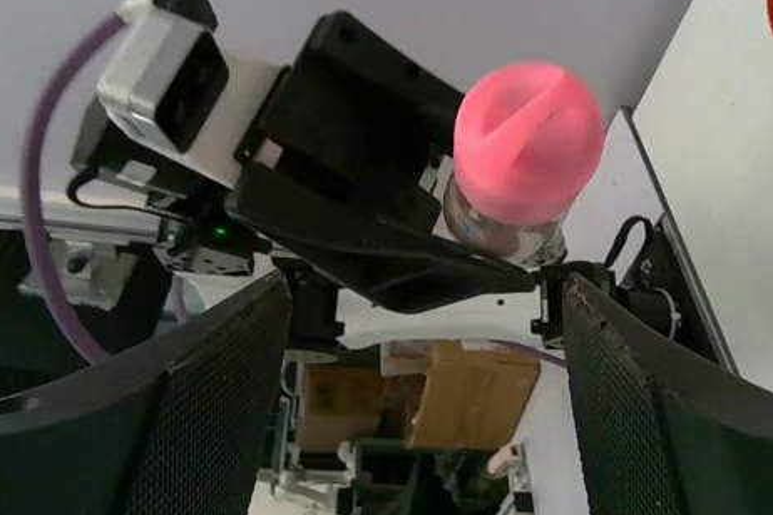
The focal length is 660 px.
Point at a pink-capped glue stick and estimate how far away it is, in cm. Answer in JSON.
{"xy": [529, 132], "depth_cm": 17.1}
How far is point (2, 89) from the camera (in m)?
0.782
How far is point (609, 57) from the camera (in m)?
0.796
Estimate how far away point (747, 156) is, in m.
0.584
